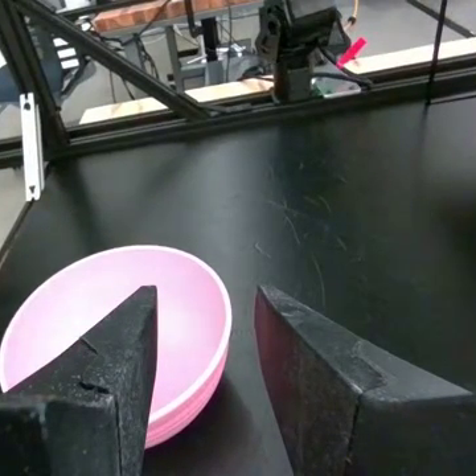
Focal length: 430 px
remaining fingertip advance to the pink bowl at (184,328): 0.18 m
